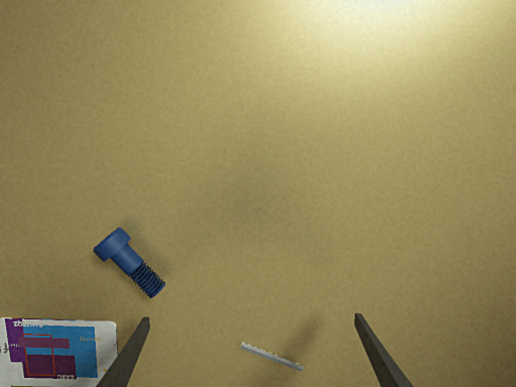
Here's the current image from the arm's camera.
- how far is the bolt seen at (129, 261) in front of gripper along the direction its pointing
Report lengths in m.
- 0.013m
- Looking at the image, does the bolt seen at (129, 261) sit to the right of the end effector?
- No
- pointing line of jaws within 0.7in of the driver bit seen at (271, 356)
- No
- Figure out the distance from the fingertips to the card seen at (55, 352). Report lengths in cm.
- 10.9cm
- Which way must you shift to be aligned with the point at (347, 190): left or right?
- Right
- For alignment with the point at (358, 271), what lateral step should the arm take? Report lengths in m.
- Right: 0.053m
